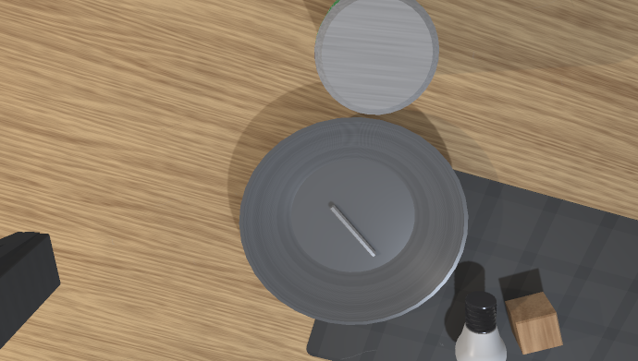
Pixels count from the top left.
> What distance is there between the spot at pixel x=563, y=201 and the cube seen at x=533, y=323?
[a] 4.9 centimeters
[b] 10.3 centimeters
[b]
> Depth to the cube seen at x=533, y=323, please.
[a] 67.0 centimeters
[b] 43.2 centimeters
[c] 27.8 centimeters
[b]
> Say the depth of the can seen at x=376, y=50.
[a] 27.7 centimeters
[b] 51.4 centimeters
[a]
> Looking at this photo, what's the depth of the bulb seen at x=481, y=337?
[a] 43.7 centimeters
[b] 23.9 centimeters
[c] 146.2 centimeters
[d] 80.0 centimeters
[a]
